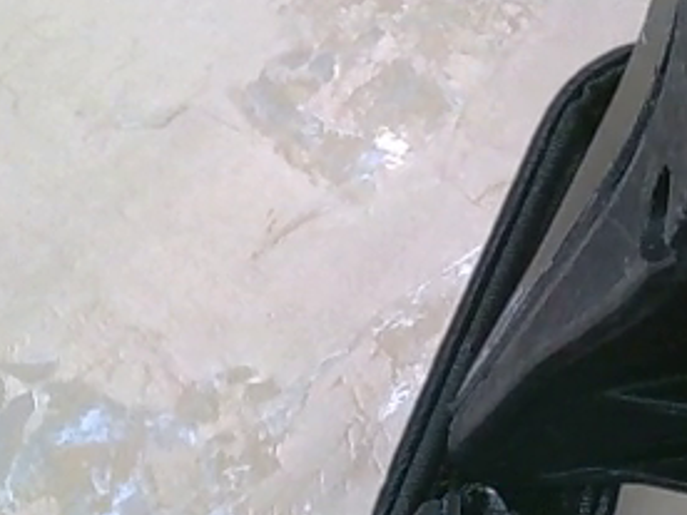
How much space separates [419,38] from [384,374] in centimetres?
16.4

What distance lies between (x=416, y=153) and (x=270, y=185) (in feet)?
0.212

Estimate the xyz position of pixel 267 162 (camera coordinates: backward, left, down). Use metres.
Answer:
(-0.442, 0.031, -0.040)

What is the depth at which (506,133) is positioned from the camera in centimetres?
43.3

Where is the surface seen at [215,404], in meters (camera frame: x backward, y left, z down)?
(-0.395, 0.050, 0.059)

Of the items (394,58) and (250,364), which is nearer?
(250,364)

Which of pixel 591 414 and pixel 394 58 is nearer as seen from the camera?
pixel 591 414

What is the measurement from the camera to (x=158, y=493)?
382 millimetres

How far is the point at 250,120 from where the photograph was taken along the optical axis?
453 millimetres

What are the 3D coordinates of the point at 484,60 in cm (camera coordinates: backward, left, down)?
(-45.1, -6.5, -8.9)

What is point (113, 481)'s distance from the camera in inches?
15.23

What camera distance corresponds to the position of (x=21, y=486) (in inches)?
15.41

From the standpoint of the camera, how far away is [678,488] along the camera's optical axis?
129mm

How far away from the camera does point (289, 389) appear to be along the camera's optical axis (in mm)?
393

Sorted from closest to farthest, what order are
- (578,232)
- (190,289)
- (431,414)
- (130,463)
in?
(578,232)
(431,414)
(130,463)
(190,289)

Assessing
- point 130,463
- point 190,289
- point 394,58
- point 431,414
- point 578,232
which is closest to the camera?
point 578,232

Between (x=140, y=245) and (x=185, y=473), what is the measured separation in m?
0.103

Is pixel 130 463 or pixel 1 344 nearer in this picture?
pixel 130 463

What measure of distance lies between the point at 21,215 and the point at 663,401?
1.238ft

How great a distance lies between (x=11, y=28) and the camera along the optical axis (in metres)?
0.493

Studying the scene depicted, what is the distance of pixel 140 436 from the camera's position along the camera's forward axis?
0.393m

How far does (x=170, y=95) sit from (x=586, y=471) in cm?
36.1

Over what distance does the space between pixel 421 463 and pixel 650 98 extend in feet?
0.239
